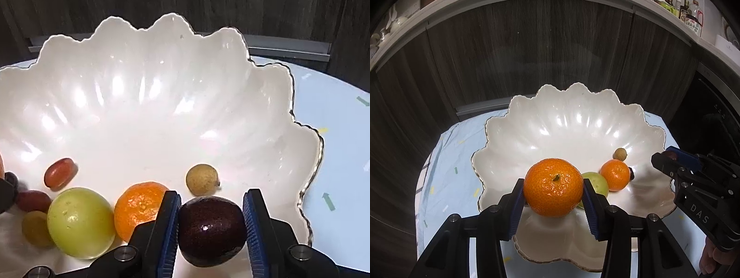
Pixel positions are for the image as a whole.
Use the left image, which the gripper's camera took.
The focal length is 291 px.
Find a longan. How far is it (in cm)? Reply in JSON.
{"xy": [202, 178], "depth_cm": 20.0}
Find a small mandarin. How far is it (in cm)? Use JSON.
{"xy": [139, 208], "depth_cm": 16.8}
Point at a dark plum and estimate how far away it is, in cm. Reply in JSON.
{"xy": [213, 229], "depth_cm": 10.2}
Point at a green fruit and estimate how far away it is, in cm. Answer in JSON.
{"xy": [79, 222], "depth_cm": 15.7}
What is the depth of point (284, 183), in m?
0.169
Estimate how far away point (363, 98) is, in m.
0.263
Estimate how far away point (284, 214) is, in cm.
15.4
